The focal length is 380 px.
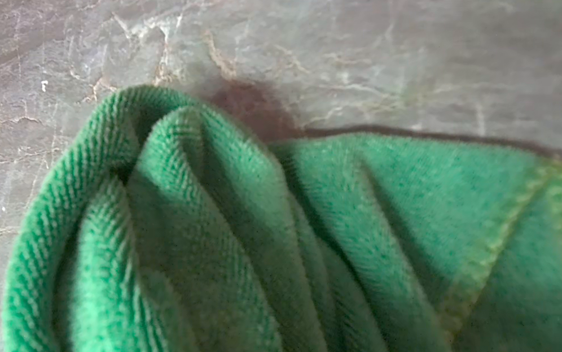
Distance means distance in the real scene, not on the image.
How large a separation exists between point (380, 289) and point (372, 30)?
77mm

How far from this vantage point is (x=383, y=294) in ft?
0.32

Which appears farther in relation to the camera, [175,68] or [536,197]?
[175,68]

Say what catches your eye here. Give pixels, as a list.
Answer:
- cloth [235,305]

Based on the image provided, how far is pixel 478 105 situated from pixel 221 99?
0.08 meters

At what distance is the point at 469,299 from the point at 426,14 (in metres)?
0.08

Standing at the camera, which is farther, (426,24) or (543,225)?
(426,24)

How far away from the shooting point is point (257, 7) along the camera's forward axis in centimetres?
14.6

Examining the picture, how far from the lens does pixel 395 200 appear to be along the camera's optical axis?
4.35 inches

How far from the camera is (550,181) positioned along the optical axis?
107mm

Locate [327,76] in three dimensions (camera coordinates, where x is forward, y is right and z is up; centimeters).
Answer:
(13.4, 1.3, 3.0)

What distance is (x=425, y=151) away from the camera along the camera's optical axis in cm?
11.2

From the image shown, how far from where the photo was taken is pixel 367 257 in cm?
10.1

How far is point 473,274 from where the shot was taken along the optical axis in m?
0.10

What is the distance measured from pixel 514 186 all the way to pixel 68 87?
0.17 meters

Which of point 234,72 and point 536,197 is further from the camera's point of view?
point 234,72

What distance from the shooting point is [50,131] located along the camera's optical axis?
15.8 cm

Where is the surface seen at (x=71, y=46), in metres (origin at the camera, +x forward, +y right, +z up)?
(0.166, -0.099, 0.058)
